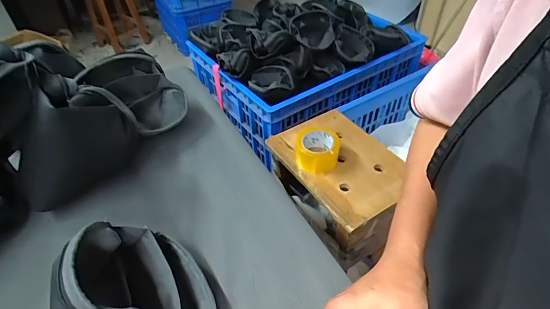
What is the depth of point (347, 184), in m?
0.857
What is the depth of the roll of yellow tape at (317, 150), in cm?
86.3
